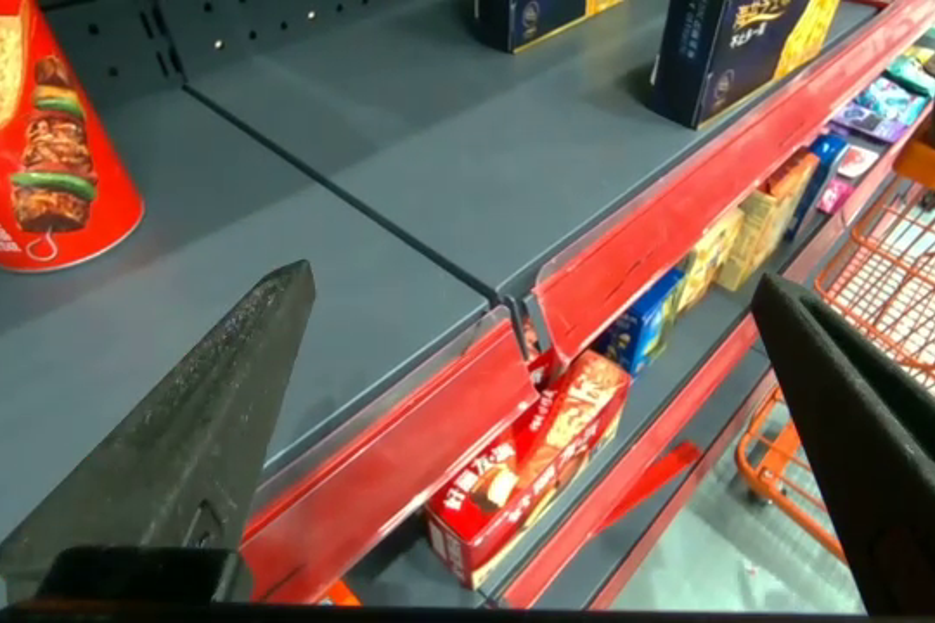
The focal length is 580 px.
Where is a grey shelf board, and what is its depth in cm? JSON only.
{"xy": [490, 146], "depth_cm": 31.9}
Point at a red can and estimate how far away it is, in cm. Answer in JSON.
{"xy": [32, 182], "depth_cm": 22.8}
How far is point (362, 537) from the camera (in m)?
0.202
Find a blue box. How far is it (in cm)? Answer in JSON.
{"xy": [632, 343], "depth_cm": 66.3}
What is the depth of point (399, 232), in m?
0.270
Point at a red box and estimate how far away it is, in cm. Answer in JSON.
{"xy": [494, 500], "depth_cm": 50.6}
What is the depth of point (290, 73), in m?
0.374
